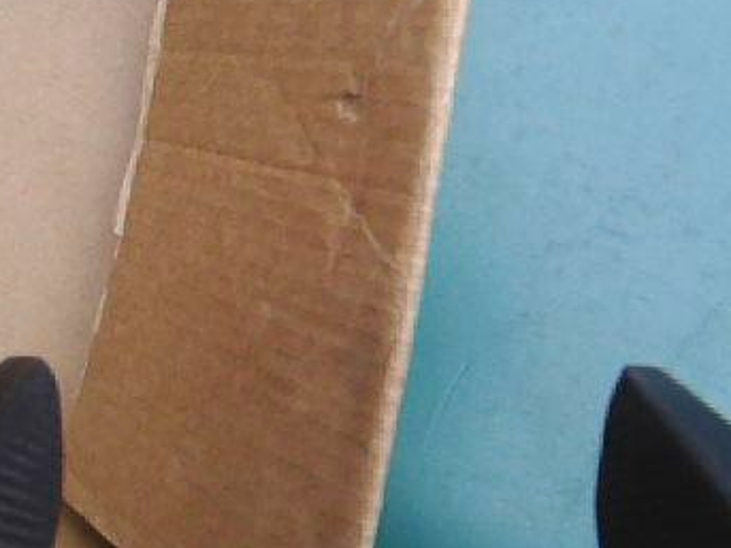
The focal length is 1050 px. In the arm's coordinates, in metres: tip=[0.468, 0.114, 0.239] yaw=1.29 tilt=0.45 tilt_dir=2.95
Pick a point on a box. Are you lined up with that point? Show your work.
Box: pixel (39, 50)
Spot straight below the gripper: (336, 383)
Error right in the picture ~ -0.081 m
Error up in the picture ~ 0.071 m
Picture right, in the arm's axes = (cos(yaw), sin(yaw)) = (cos(1.29), sin(1.29)) = (0.277, 0.961)
Picture up, in the arm's axes = (-sin(yaw), cos(yaw)) = (-0.961, 0.277)
Move = error right * picture right + error up * picture up = -0.081 * (0.277, 0.961) + 0.071 * (-0.961, 0.277) = (-0.091, -0.058) m
Goal = tip + move = (0.468, 0.114) + (-0.091, -0.058) = (0.377, 0.056) m
Distance to move = sqrt((-0.091)**2 + (-0.058)**2) = 0.108 m
Lined up (within 0.02 m)? 0.108 >= 0.02, so no
